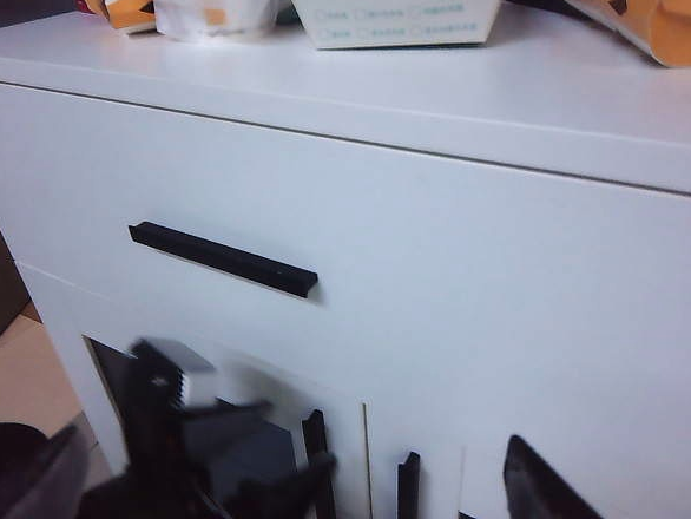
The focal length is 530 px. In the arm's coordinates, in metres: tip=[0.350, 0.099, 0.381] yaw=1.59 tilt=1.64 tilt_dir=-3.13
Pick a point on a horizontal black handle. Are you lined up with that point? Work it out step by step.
Horizontal black handle: pixel (293, 280)
Spot straight below the gripper: (293, 445)
Gap right in the picture ≈ -0.031 m
Gap up in the picture ≈ 0.199 m
Picture right, in the arm's axes = (cos(yaw), sin(yaw)) = (cos(1.59), sin(1.59)) = (-0.019, 1.000)
Picture up, in the arm's axes = (-sin(yaw), cos(yaw)) = (-1.000, -0.019)
Move = gap right × picture right + gap up × picture up = -0.031 × (-0.019, 1.000) + 0.199 × (-1.000, -0.019) = (-0.198, -0.035) m
Goal = tip + move = (0.350, 0.099) + (-0.198, -0.035) = (0.152, 0.064) m
Distance to move = √((-0.198)² + (-0.035)²) = 0.201 m
Lined up (within 0.02 m)? 0.201 ≥ 0.02, so no
